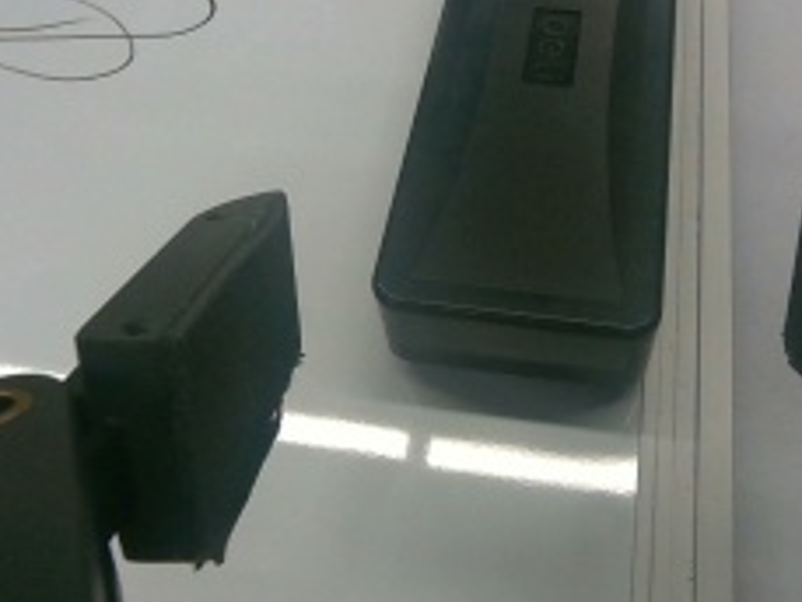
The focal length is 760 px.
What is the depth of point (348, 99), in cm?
19.5
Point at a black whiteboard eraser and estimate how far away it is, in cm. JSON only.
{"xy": [520, 278], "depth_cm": 13.2}
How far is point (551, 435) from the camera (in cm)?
15.1
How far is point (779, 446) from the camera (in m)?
0.152
